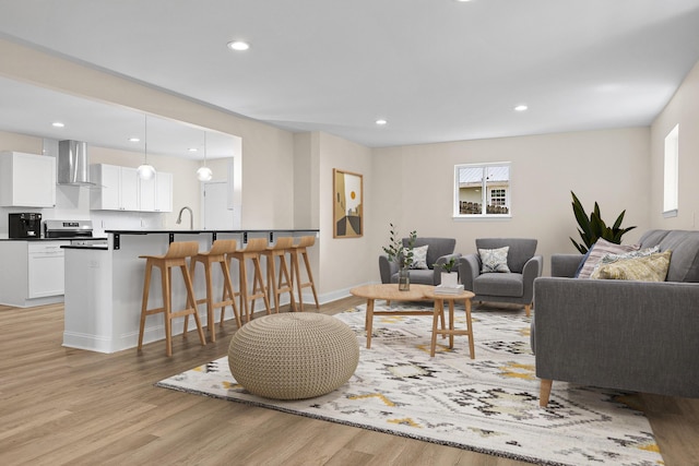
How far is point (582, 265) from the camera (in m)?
4.40
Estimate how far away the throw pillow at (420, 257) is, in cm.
681.6
